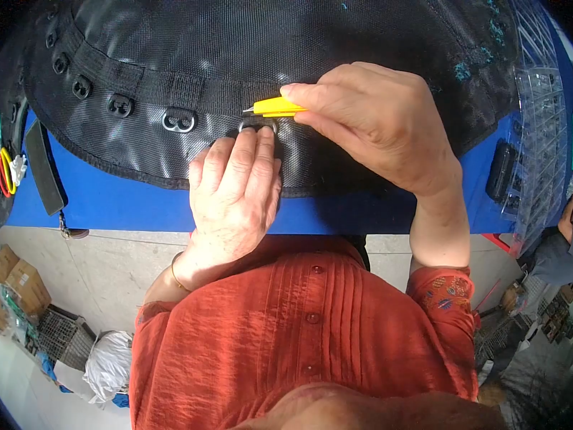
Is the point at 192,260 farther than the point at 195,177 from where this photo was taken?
Yes

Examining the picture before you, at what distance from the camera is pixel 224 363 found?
159mm

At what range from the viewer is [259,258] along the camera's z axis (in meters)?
0.332

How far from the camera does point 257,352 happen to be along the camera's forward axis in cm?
17.4

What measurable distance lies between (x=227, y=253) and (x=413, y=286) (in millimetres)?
267

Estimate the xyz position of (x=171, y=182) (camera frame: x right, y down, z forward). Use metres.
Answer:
(-0.131, -0.038, 0.225)

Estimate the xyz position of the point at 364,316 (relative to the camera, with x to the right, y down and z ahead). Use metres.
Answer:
(0.083, 0.107, 0.204)

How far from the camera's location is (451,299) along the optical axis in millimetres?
208

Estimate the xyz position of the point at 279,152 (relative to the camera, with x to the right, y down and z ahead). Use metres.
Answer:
(-0.007, -0.065, 0.224)

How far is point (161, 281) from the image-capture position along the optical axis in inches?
11.12

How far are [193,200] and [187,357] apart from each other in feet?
0.509

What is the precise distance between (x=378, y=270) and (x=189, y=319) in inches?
52.04

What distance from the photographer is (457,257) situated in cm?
22.0

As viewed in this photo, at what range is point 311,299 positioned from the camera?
225 mm

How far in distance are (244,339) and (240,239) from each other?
9.8 cm

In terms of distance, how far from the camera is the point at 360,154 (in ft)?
0.519

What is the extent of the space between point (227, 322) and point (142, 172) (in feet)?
0.643

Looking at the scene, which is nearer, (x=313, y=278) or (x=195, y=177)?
(x=195, y=177)

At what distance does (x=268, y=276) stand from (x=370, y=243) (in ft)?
3.614

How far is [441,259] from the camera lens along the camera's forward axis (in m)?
0.232
